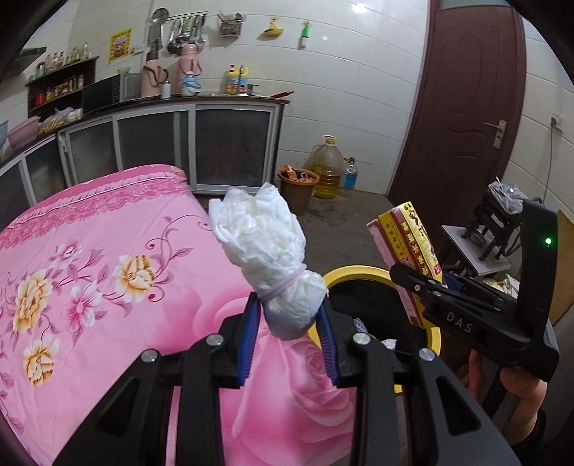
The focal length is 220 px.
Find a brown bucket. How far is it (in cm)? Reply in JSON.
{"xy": [297, 193], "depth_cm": 138.8}
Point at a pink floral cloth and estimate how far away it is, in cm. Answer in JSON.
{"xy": [116, 267], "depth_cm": 28.5}
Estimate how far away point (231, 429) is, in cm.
15.1
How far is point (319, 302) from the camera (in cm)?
10.8
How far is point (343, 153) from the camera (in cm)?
178.3
